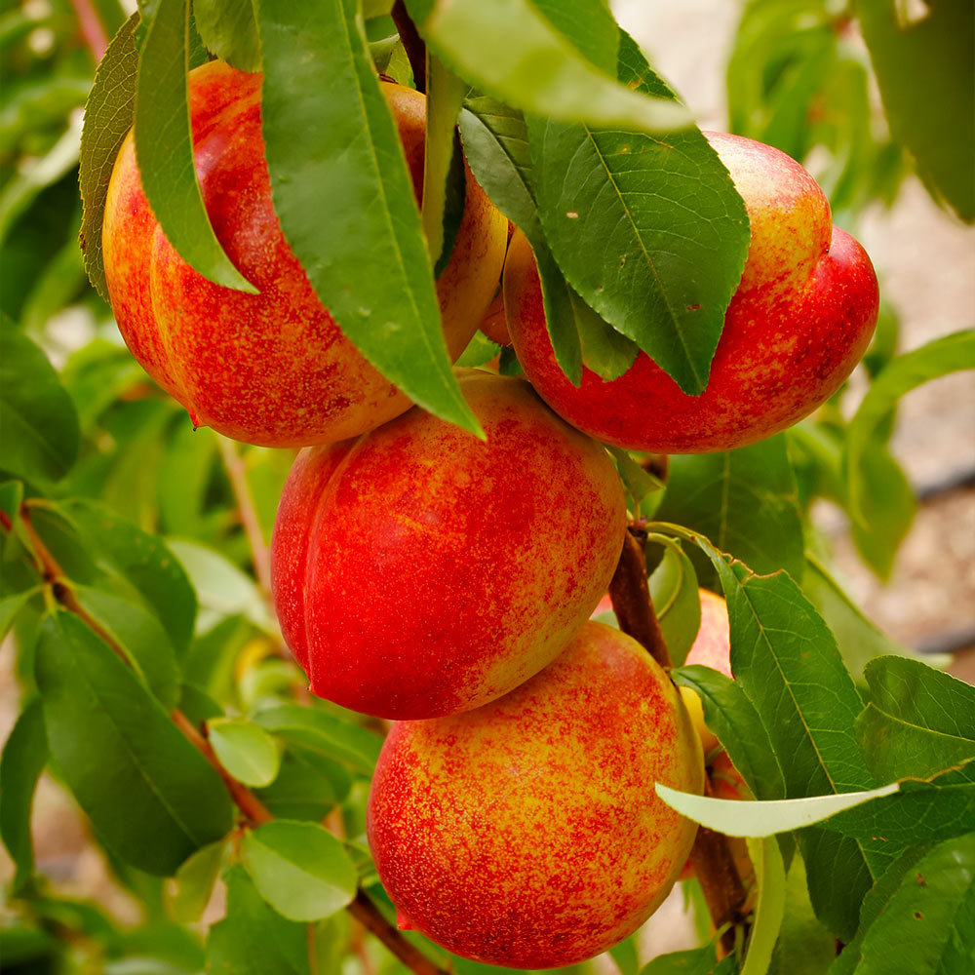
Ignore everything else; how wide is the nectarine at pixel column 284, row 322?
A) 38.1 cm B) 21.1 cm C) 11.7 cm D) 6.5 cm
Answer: D
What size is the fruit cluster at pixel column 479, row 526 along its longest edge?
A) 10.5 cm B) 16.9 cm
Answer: B
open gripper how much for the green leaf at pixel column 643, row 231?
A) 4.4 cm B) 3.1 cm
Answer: B
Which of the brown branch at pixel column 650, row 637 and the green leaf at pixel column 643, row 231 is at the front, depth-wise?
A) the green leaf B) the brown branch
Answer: A
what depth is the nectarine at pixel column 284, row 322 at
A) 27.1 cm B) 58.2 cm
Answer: A
